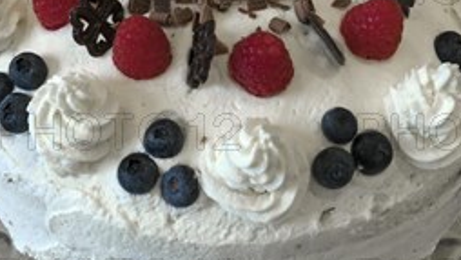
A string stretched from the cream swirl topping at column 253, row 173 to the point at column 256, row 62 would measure 5.1 cm.
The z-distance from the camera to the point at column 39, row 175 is 71.6 cm.
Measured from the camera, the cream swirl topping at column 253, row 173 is 67.3 cm away.
